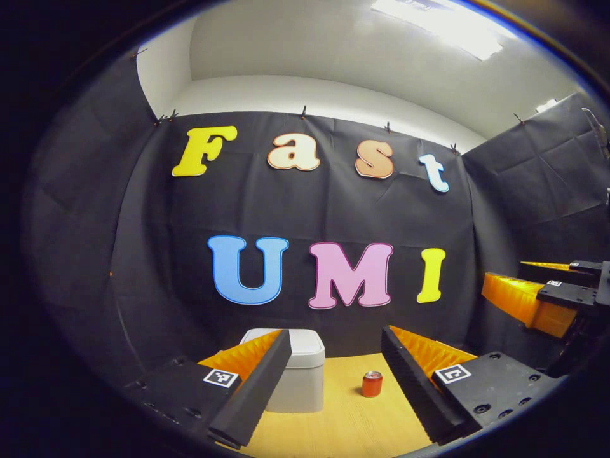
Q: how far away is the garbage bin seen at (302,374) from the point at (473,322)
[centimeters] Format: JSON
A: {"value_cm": 104.3}
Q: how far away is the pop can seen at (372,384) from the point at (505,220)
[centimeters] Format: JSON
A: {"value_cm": 109.4}
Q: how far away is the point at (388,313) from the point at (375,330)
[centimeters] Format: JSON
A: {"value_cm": 10.8}
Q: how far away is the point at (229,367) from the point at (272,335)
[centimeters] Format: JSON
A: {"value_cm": 6.2}
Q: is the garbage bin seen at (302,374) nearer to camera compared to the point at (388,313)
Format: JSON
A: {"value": true}
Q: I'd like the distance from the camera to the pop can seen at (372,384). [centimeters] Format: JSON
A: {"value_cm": 41.5}
